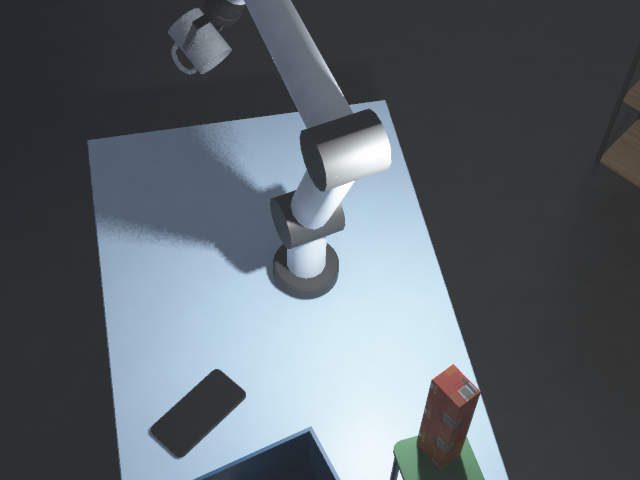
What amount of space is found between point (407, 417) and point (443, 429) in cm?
43.9

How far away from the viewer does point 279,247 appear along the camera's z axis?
1905 millimetres

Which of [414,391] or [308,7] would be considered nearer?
[414,391]

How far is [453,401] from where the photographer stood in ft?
4.09

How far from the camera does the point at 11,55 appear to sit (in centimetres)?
308.5

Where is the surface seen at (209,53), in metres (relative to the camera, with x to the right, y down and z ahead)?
(-0.217, -0.367, 2.036)

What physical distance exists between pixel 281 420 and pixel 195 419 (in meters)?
0.14

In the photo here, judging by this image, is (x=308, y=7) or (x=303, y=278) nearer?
(x=303, y=278)

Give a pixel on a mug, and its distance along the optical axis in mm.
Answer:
[202,45], 2036 mm

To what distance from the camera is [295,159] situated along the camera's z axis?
206.9 cm

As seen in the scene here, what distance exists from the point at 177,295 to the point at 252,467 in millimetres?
402

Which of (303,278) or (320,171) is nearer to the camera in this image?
(320,171)

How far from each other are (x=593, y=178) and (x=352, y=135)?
1613mm

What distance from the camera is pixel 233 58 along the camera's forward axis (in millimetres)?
3101

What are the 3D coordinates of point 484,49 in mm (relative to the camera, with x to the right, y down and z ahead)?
(500, -579, 3149)

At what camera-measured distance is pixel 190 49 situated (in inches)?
80.50

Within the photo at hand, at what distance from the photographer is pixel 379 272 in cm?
191.7

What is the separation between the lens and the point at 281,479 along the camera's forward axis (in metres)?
1.68
